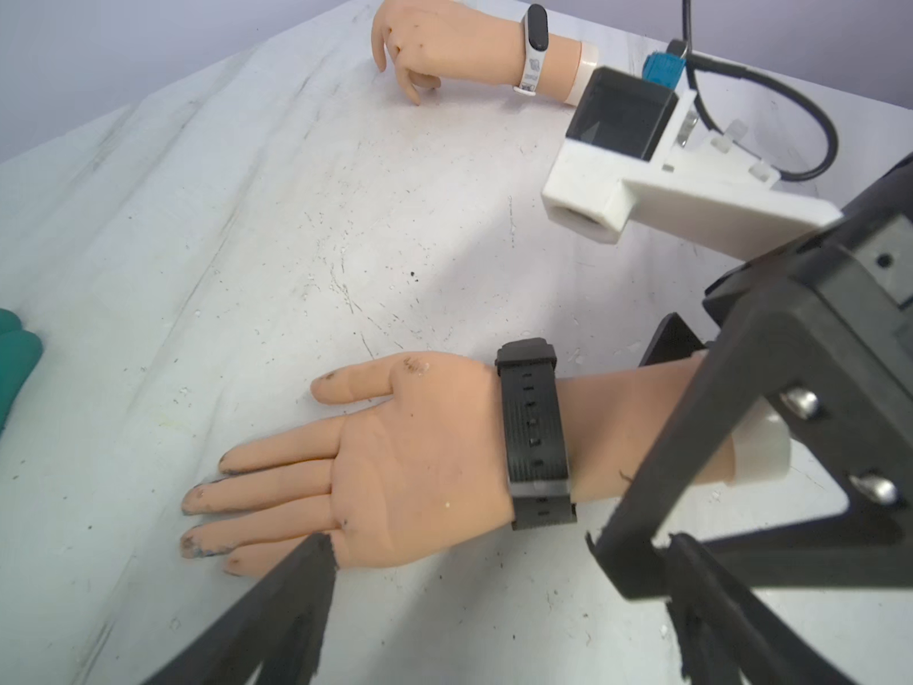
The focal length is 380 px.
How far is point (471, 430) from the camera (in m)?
0.161
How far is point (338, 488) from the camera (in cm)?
16.8
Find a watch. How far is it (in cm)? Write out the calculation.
Position in the image: (537, 464)
Edges: (505, 436), (562, 429)
Size in pixels = √((562 − 505)² + (436 − 429)²) = 57 px
Actual size ≈ 2.2 cm
Depth = focal length × actual size ÷ size in pixels = 380 × 2.2 ÷ 57 = 14.7 cm
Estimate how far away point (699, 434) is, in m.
0.090
